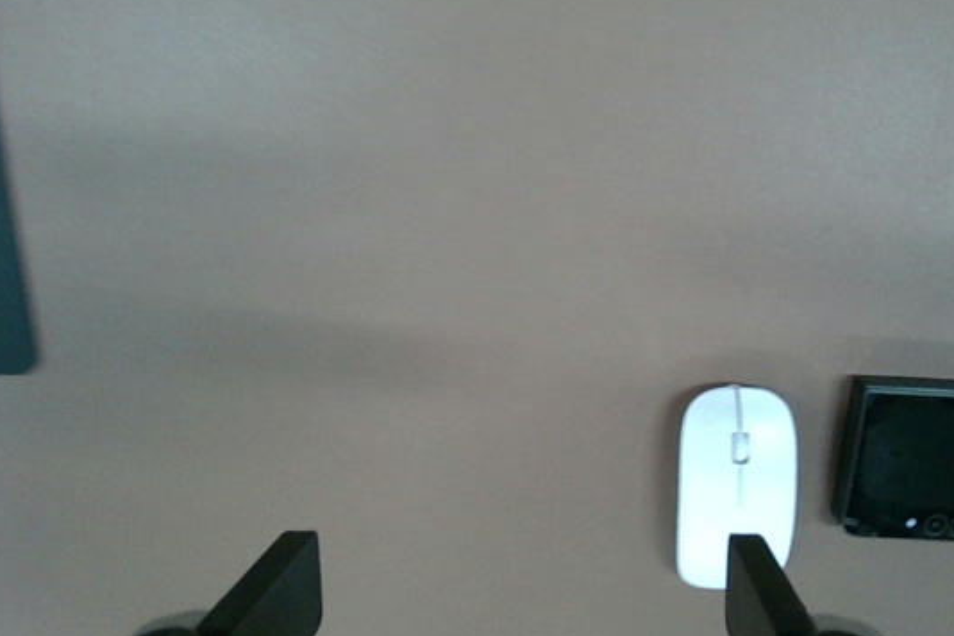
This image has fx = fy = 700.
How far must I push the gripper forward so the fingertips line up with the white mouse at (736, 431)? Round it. approximately 7 inches
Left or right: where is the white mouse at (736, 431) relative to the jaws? right
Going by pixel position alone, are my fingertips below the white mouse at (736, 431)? yes
